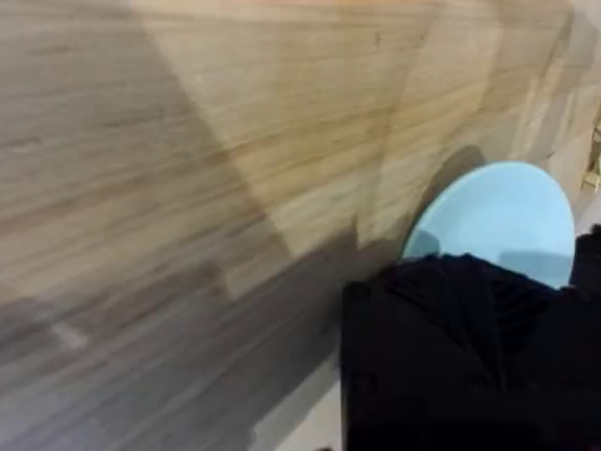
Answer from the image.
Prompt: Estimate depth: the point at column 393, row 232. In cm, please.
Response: 18.6

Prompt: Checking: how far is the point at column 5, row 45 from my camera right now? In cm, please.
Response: 7.2

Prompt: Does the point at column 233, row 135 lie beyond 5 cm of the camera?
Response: Yes.

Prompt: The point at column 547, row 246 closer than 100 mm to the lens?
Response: No.

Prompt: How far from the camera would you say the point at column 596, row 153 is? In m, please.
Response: 0.502

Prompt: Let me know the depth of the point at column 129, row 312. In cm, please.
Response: 10.1

